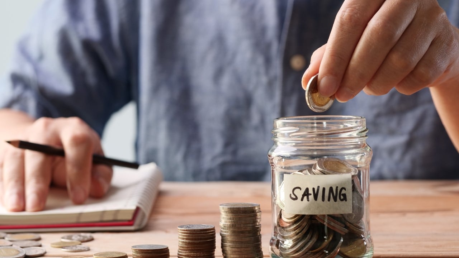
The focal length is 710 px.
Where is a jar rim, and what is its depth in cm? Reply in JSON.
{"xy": [320, 119], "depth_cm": 50.6}
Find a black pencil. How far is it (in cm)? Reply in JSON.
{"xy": [62, 153], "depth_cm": 70.4}
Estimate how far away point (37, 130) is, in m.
0.739
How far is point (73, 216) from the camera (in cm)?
61.6
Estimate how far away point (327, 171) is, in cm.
47.8
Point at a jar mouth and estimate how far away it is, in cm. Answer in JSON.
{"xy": [319, 128], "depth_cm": 49.9}
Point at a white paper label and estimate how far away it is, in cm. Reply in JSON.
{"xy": [317, 194], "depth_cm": 46.6}
